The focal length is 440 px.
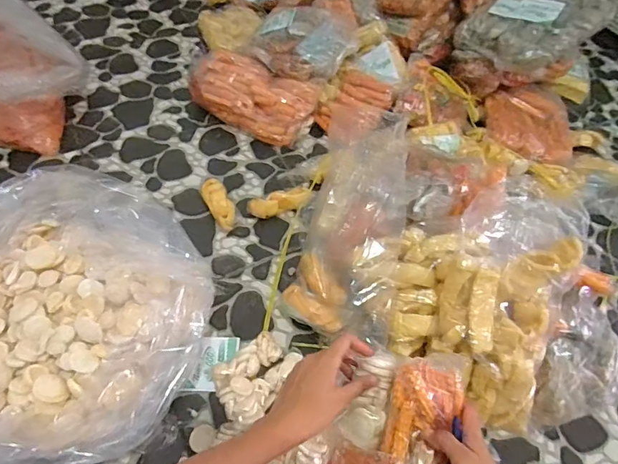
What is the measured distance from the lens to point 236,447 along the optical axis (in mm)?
359

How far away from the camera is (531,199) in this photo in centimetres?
62.9

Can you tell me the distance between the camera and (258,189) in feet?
3.057

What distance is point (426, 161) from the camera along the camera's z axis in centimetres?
77.0

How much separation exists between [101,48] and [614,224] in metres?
1.265

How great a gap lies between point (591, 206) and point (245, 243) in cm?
71.6

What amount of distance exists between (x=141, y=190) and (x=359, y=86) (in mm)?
528

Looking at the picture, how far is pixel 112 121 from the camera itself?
3.245 feet

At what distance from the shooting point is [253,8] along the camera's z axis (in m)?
1.233

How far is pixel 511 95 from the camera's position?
107.6cm

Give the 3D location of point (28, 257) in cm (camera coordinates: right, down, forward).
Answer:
(-39.5, 3.6, 59.8)

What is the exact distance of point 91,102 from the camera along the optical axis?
3.333 ft

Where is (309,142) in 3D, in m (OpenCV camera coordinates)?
(0.000, -0.203, 1.008)

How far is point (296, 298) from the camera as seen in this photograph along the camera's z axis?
0.743 meters

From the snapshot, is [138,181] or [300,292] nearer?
[300,292]

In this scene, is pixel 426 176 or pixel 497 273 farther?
pixel 426 176

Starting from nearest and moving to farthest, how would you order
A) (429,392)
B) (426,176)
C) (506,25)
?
(429,392) < (426,176) < (506,25)

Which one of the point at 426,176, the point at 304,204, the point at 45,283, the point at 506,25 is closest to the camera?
the point at 45,283

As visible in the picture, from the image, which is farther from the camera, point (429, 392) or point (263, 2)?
point (263, 2)

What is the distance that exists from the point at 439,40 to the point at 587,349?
2.464ft

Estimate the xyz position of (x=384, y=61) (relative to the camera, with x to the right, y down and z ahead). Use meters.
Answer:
(0.168, -0.385, 1.018)

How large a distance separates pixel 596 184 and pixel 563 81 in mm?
337

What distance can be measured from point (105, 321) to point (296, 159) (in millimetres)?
563
